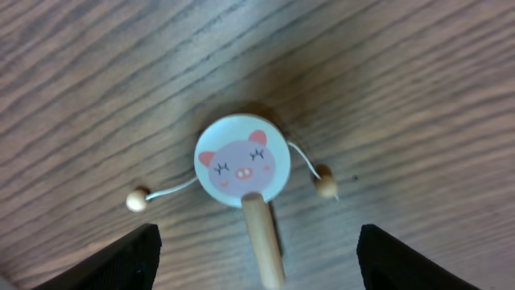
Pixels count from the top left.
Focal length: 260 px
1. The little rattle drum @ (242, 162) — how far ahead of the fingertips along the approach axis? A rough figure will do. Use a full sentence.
The little rattle drum @ (242, 162) lies ahead of the gripper tips, along the gripper axis, by 5cm.
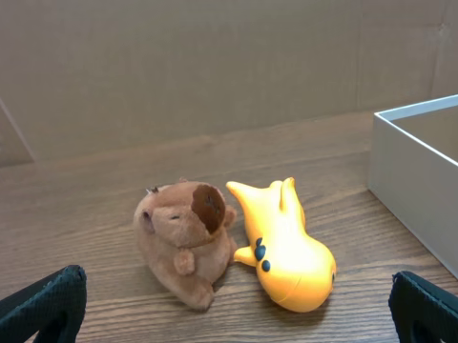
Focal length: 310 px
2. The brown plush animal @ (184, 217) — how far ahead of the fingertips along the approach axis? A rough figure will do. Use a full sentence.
The brown plush animal @ (184, 217) lies ahead of the gripper tips, along the gripper axis, by 13cm.
